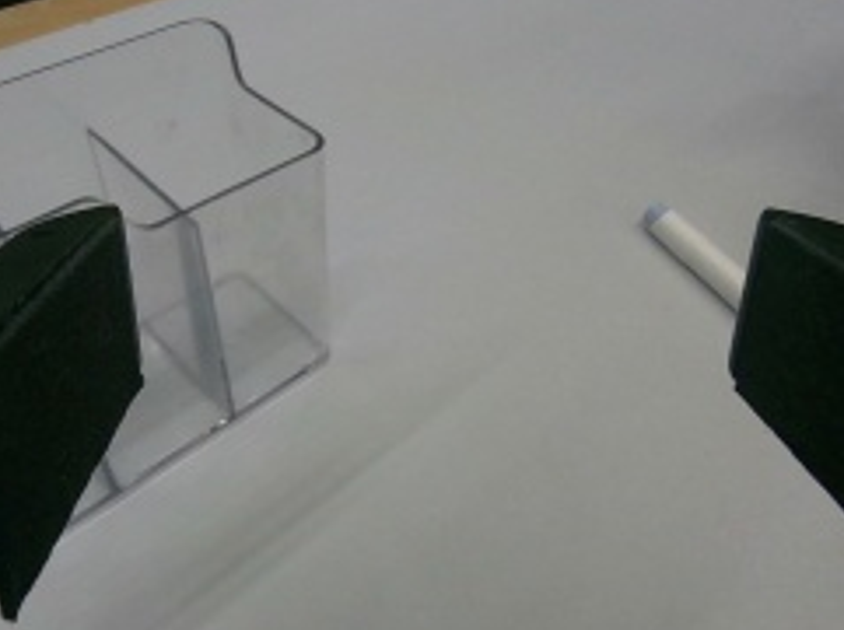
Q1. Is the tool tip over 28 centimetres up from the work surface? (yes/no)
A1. No.

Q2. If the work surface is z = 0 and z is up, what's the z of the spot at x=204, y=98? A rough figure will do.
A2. 8 centimetres.

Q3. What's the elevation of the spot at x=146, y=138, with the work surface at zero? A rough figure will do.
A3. 7 centimetres.

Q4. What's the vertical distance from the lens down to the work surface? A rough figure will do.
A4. 20 centimetres.

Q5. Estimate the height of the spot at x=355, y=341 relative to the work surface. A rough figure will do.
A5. 0 centimetres.

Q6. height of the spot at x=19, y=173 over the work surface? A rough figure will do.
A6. 8 centimetres.

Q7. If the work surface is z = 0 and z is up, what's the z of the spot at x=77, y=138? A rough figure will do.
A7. 8 centimetres.

